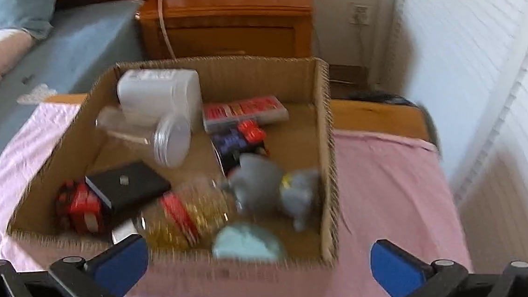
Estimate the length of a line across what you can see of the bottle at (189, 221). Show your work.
Actual size: about 5.2 cm
Opposite edges: (169, 192), (207, 248)
Apparent size = sqrt((207 - 169)^2 + (248 - 192)^2) = 68 px
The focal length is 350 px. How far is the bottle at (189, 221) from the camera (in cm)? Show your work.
Depth = focal length * actual size / apparent size = 350 * 5.2 / 68 = 26.8 cm
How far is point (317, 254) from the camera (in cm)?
26.5
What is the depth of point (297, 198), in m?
0.259
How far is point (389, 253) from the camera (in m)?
0.115
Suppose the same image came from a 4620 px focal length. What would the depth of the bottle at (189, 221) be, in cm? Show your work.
Depth = focal length * actual size / apparent size = 4620 * 5.2 / 68 = 353.3 cm
